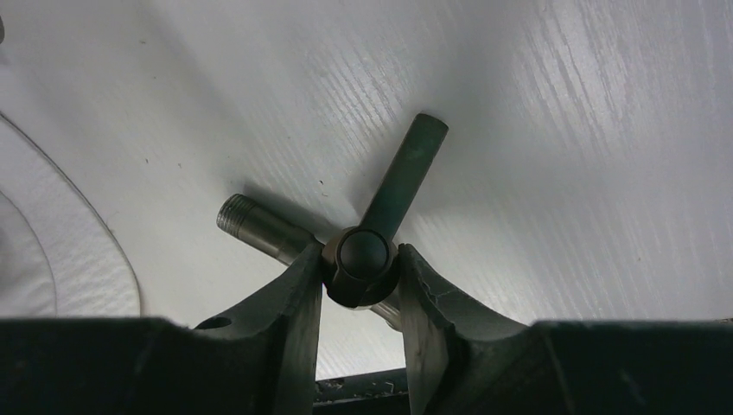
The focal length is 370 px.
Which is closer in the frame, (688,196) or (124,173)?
(688,196)

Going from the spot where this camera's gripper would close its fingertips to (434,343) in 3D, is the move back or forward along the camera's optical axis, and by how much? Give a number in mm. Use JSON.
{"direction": "back", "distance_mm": 73}

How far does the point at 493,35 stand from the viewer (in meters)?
0.123

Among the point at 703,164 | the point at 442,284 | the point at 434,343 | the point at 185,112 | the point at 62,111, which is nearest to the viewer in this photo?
the point at 434,343

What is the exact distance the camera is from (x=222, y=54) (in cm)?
15.3

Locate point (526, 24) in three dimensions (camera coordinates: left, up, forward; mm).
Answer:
(-52, 59, 118)

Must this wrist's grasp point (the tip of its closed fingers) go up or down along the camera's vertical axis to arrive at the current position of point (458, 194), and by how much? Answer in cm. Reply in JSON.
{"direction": "up", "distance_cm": 2.3}

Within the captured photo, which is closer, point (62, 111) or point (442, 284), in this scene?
point (442, 284)

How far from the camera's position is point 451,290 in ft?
0.311

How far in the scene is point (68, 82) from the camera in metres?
0.183

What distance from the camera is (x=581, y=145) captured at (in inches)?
5.18

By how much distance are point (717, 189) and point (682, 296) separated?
4.8 centimetres

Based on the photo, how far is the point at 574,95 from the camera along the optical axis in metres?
0.125

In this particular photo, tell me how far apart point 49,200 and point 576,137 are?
28.6 centimetres

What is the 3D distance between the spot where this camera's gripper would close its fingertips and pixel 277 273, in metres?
0.078

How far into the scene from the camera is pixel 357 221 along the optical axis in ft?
0.576

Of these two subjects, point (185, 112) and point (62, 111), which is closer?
point (185, 112)

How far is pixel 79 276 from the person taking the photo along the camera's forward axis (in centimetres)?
24.5

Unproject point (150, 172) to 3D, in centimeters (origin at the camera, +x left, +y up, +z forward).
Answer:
(11.4, 1.9, 19.7)

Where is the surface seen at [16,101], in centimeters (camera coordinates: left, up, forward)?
(18.7, 5.8, 19.9)

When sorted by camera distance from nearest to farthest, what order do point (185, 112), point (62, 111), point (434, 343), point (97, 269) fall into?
point (434, 343)
point (185, 112)
point (62, 111)
point (97, 269)

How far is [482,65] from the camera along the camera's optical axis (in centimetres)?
12.8

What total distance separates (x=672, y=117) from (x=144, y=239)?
26.2 centimetres

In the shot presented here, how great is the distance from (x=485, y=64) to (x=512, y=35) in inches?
0.46

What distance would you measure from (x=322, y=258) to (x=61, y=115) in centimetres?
17.2

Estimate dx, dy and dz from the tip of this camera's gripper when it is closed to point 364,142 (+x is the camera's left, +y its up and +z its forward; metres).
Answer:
(-0.001, 0.044, 0.005)

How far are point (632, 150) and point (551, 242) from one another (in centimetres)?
4.5
